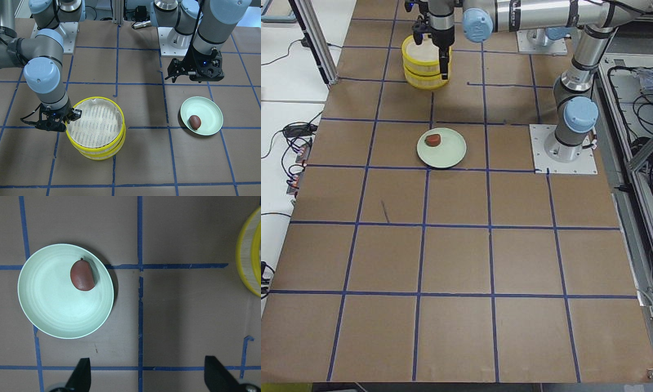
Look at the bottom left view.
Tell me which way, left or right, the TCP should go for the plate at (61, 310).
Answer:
left
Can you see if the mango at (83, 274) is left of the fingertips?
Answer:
Yes
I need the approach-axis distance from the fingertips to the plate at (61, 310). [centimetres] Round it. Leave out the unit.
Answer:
26
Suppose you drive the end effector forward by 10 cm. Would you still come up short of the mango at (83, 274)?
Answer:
Yes
